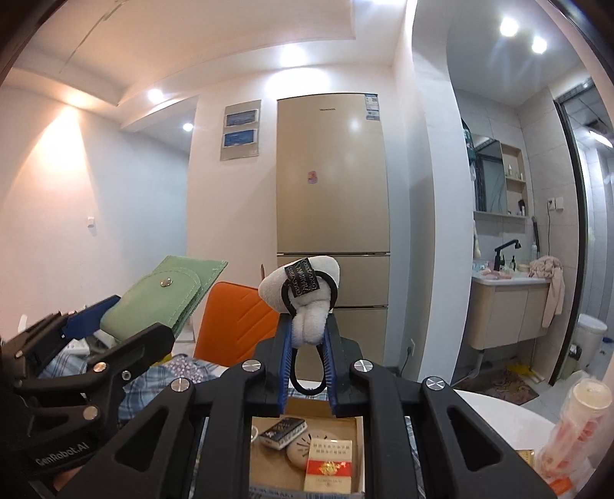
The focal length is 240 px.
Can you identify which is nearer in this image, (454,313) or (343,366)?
(343,366)

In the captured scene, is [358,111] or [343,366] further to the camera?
[358,111]

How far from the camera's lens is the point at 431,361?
3.593 ft

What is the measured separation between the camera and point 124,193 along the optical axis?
216.1cm

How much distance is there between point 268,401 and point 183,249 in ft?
11.938

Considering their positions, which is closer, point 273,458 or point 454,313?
point 273,458

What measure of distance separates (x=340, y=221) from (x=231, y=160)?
1093 millimetres

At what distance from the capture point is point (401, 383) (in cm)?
7.2

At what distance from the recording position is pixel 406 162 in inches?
56.75

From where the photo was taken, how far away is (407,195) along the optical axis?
4.801 ft

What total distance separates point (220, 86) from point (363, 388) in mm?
2303

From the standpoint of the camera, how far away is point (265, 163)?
1.575 meters

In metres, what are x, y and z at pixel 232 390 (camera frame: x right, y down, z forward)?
(-0.024, 0.043, 0.066)

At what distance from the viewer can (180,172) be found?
3003mm

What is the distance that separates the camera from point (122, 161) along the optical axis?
6.679ft

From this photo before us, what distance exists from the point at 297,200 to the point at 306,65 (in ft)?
4.471

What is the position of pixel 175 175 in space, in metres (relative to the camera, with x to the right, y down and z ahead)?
(-1.922, -1.229, 2.932)

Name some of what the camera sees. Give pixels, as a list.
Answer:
- soft white plush hair tie [307,295]
